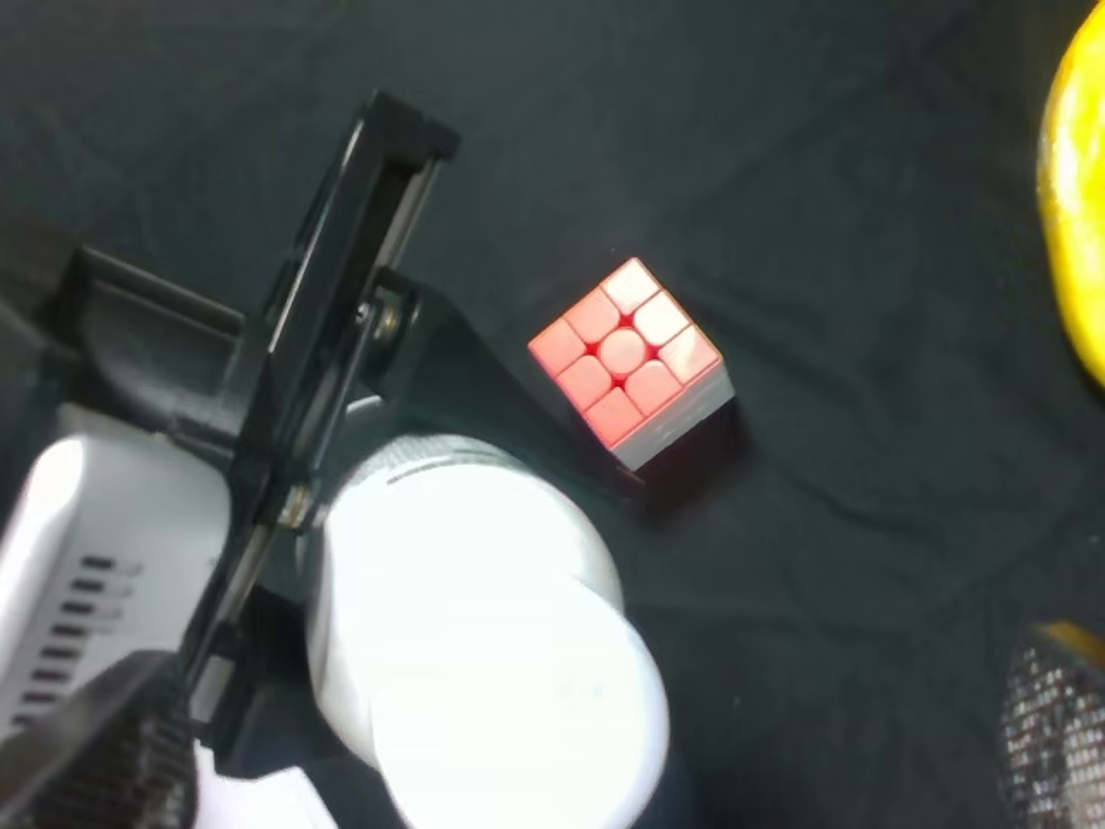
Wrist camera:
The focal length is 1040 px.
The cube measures 5.6 centimeters across.
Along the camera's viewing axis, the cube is 40.4 centimeters out.
